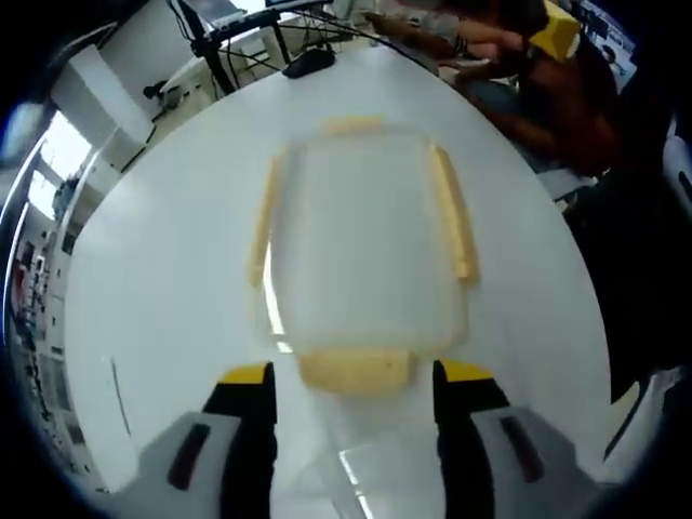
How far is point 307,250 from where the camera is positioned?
164 mm

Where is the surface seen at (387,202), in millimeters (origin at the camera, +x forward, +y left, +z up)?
(168, -28, 42)

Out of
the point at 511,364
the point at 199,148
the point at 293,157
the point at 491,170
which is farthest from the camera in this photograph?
the point at 199,148

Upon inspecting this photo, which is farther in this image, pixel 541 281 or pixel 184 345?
pixel 184 345

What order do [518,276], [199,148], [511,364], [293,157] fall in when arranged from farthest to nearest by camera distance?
1. [199,148]
2. [293,157]
3. [518,276]
4. [511,364]

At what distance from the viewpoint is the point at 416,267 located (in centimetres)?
14.8

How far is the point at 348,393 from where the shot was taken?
118 mm

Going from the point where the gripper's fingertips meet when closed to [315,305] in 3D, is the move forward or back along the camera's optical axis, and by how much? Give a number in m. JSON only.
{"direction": "forward", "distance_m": 0.025}

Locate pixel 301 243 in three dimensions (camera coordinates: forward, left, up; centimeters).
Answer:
(16.6, 3.7, 1.1)

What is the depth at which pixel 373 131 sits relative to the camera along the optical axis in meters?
0.20

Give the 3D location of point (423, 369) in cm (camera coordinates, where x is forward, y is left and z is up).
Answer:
(12.5, -4.5, -6.9)

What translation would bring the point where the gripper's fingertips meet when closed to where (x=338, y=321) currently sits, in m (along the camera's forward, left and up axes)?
(0.019, 0.005, 0.010)

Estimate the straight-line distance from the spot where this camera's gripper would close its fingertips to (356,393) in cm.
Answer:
3.0

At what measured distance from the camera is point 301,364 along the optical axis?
12.3cm

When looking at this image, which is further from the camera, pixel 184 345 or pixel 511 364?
pixel 184 345

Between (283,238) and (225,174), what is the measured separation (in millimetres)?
126

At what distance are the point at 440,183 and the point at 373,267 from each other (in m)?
0.09

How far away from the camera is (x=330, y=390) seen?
11.9 centimetres

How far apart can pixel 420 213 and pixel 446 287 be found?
0.188ft

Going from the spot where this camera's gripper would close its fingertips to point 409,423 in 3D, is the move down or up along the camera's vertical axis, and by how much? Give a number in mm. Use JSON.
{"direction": "down", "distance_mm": 54}

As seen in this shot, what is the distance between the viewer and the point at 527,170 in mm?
162

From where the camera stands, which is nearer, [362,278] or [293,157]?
[362,278]

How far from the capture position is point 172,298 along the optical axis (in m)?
0.17

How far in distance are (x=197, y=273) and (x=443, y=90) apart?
1.162 ft

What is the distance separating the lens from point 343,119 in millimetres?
214

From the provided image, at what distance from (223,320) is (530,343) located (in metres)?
0.23

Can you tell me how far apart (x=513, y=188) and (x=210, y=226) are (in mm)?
285
